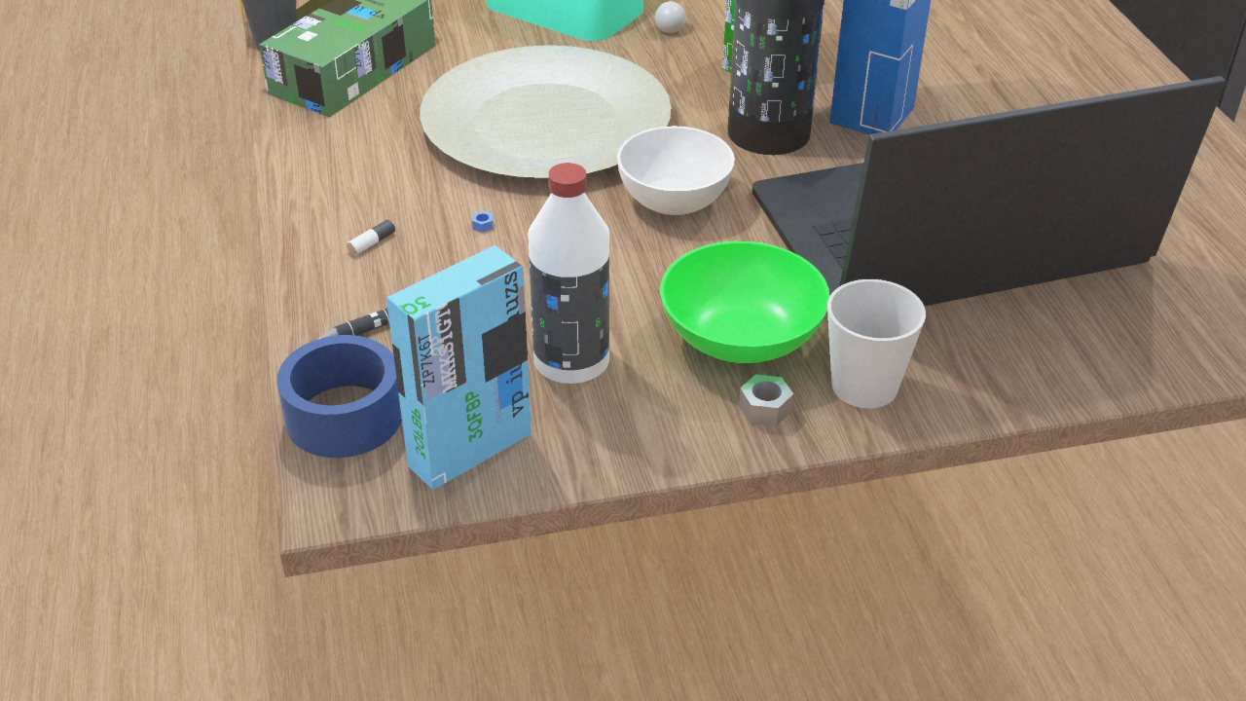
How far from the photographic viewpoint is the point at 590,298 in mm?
1195

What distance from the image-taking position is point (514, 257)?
4.540 feet

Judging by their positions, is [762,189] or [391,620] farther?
[391,620]

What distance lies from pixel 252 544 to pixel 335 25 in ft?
2.896

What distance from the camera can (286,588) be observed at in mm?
2093

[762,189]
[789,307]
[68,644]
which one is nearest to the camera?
[789,307]

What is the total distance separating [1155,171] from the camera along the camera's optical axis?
129.0 cm

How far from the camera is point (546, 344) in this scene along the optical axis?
4.031ft

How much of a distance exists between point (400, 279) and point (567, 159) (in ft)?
0.808

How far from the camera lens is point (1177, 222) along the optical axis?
1.433m

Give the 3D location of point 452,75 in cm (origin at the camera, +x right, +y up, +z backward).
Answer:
(-18.8, 30.2, -160.3)

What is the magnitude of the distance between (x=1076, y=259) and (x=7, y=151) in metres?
2.332

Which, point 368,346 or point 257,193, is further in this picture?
point 257,193

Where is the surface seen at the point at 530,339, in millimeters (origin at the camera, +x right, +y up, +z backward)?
(-82, 10, -1293)

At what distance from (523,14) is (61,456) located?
1103 mm

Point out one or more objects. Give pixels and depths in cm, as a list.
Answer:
- battery (370,238): 138.6 cm
- plate (541,109): 157.8 cm

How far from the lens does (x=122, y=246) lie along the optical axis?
2.709 meters

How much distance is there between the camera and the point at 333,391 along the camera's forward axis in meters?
1.239
